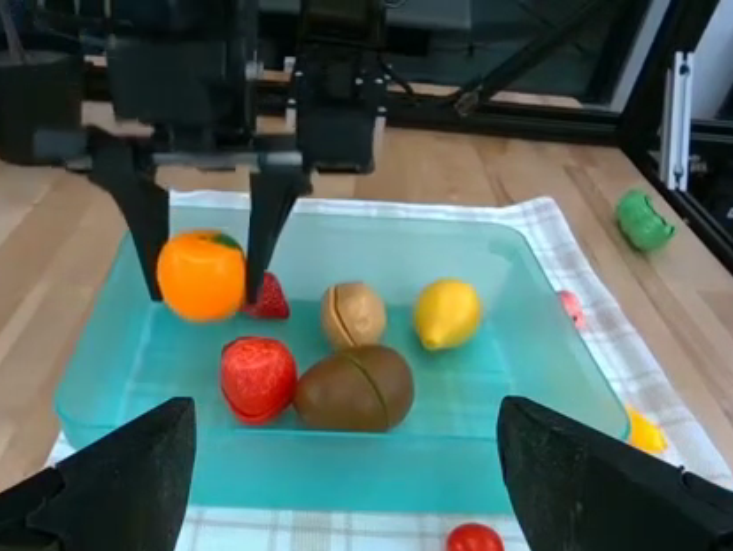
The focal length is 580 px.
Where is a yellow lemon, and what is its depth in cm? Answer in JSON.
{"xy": [447, 310], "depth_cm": 35.9}
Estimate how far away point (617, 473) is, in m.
0.072
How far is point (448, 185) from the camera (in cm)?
59.1
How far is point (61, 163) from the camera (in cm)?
31.6
